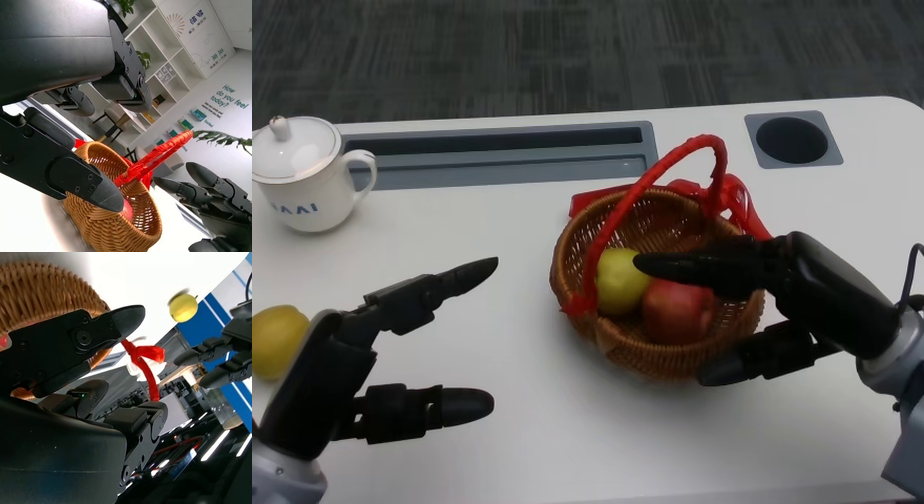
Say how far the spot at (55, 192) is from the basket at pixel (115, 226). Report lengths in m. 0.18
Give me the range from the camera to the basket at pixel (115, 226). Report lengths in m. 0.25
how far apart the spot at (228, 172) and the spot at (238, 152)
Report lengths in m. 0.32
what is the distance from camera to the spot at (196, 146) minus the distance to the spot at (228, 172)
Report lengths in m. 0.56
Given the spot at (55, 192) and the spot at (238, 115), return the one closer to the camera. spot at (55, 192)
